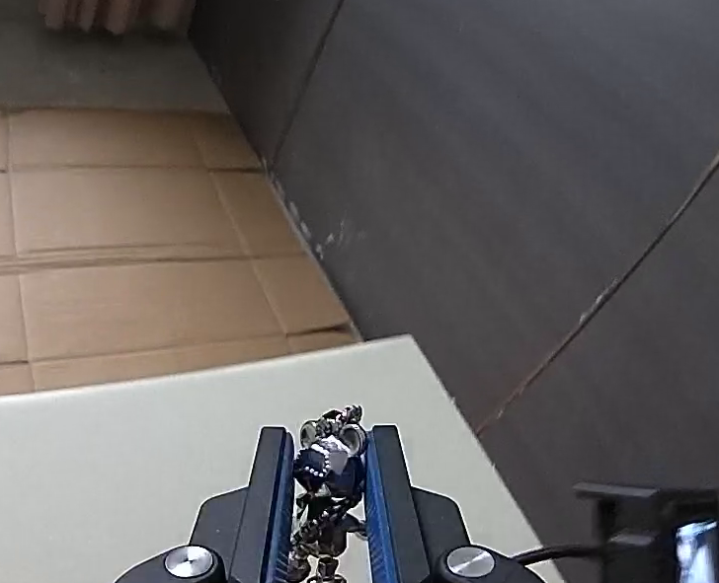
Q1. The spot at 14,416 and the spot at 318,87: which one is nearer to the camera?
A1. The spot at 14,416

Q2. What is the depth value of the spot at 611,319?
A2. ~68.5 cm

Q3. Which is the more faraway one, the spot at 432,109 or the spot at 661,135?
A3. The spot at 432,109

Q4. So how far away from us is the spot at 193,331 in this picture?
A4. ~93.7 cm

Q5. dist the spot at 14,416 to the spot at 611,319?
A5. ~63.2 cm

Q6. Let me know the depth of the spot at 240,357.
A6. ~94.0 cm

